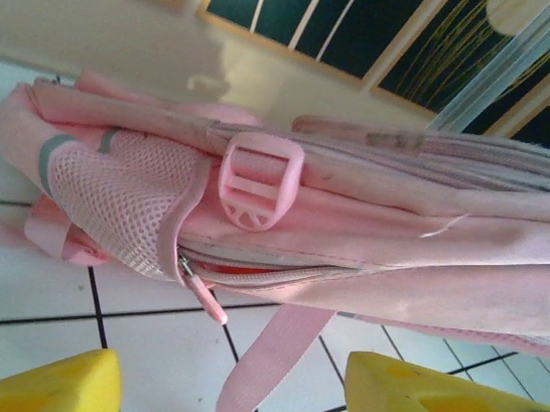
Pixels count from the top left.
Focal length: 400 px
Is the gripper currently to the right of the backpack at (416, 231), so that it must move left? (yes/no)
No.

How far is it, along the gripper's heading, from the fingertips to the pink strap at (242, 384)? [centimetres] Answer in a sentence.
The approach depth from the fingertips to the pink strap at (242, 384) is about 8.8 cm.

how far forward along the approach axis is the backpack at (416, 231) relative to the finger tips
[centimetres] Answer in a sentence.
The backpack at (416, 231) lies ahead of the gripper tips, along the gripper axis, by 5.5 cm.

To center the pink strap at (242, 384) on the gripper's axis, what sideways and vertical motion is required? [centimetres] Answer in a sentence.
To line the gripper up with the pink strap at (242, 384) in its own frame, it should move 0.7 cm right and 10.2 cm down.

